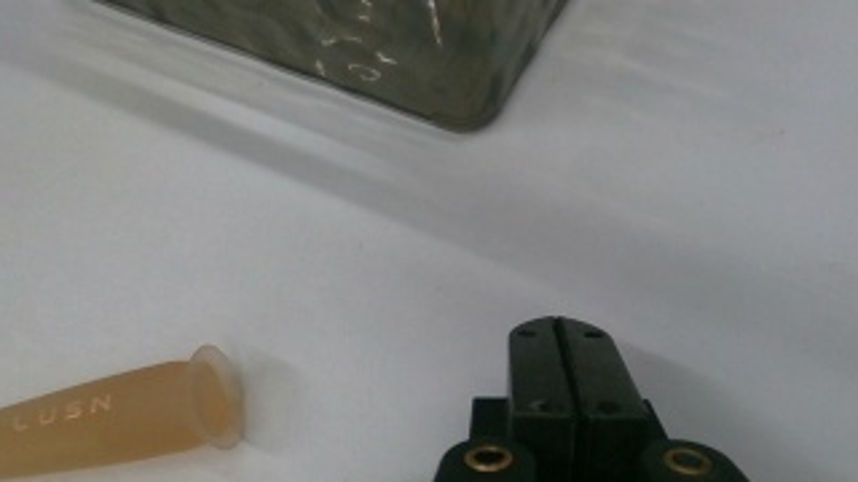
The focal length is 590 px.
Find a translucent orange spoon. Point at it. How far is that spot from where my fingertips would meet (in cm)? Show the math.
Where the fingertips would meet: at (541, 355), depth: about 11.2 cm
Translucent orange spoon: at (81, 424), depth: about 10.7 cm
Ahead = object depth - fingertip depth = 10.7 - 11.2 = -0.5 cm
Right of the fingertips: about -8.5 cm
Down from the fingertips: about 1.2 cm
Total distance = sqrt(ahead^2 + right^2 + down^2) = sqrt((-0.5)^2 + (-8.5)^2 + 1.2^2) = 8.6 cm
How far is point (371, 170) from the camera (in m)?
0.149
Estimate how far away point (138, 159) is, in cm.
15.3
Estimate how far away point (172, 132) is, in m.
0.157
